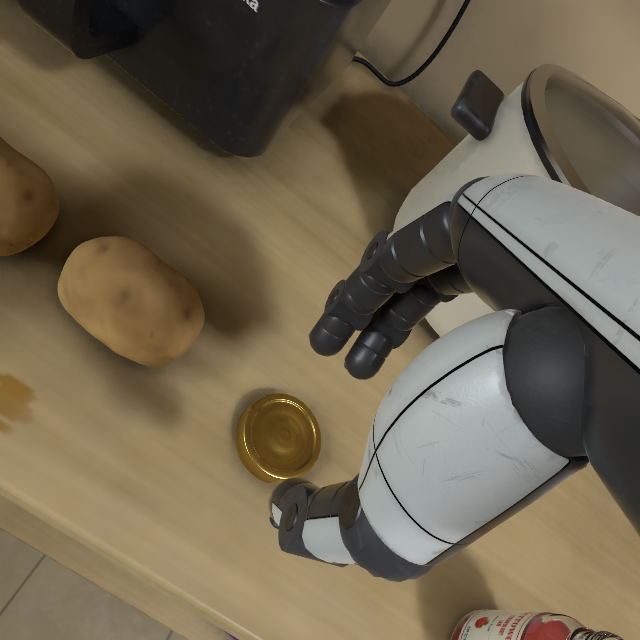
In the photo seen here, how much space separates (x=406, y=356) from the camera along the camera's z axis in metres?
0.441

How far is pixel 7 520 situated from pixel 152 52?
780 mm

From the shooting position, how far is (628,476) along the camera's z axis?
7.9 cm

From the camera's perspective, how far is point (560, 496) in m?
0.466

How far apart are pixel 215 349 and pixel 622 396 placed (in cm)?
29.4

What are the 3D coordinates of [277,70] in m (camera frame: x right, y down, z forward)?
(-0.029, -0.172, 0.335)

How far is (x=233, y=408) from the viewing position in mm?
335

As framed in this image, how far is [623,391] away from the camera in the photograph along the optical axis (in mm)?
81

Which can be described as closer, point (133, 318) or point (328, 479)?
point (133, 318)

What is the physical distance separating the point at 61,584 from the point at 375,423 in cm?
109.1

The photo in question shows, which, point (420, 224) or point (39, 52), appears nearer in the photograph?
point (420, 224)

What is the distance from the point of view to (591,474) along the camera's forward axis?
1.656ft

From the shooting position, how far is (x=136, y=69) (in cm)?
37.4

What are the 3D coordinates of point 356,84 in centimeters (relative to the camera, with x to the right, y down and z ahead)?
(4.5, -28.8, 59.5)

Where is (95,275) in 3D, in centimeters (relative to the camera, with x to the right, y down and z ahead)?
(-12.9, -2.6, 27.9)

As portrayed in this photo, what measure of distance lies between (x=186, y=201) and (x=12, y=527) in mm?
707

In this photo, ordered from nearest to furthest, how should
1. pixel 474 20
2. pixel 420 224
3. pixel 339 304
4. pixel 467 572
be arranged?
pixel 420 224 < pixel 339 304 < pixel 467 572 < pixel 474 20

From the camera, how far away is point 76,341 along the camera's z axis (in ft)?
0.988

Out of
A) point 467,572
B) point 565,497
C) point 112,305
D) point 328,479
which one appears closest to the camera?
point 112,305

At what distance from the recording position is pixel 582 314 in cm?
9.3

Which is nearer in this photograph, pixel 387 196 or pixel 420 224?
pixel 420 224

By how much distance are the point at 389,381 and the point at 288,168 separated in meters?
0.224

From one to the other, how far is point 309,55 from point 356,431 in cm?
27.3
